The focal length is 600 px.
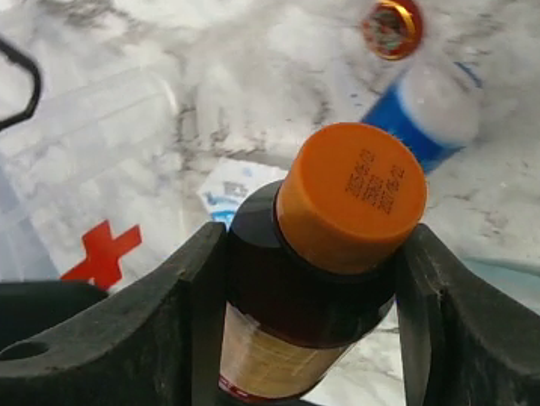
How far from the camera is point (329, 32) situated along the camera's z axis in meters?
0.247

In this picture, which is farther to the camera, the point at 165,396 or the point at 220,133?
the point at 220,133

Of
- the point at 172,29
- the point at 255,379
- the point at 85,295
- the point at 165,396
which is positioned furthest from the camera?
the point at 172,29

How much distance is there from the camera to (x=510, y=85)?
0.199 m

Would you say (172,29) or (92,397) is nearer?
(92,397)

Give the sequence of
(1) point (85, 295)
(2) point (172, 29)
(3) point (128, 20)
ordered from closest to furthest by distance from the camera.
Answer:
(1) point (85, 295) < (2) point (172, 29) < (3) point (128, 20)

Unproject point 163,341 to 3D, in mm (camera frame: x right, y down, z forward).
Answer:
(-15, 20, 91)

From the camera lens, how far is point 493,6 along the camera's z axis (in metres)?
0.190

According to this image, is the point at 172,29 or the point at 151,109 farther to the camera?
the point at 151,109

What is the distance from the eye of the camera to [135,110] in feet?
1.157

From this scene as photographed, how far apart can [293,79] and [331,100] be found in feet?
0.075

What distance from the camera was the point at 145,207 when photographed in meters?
0.455

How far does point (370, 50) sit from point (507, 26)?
0.201 feet

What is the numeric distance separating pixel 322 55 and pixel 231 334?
14.5cm

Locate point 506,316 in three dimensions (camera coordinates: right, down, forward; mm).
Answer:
(34, 16, 84)

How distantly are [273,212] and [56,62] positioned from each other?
357 millimetres

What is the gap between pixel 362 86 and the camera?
0.249m

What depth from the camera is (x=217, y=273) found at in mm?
131

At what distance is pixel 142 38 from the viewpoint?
34.9 cm

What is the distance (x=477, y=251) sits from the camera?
0.248 metres

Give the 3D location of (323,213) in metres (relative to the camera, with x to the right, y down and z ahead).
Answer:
(0.010, 0.002, 0.111)

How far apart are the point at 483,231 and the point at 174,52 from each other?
194 mm

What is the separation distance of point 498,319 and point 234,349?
9.0 cm
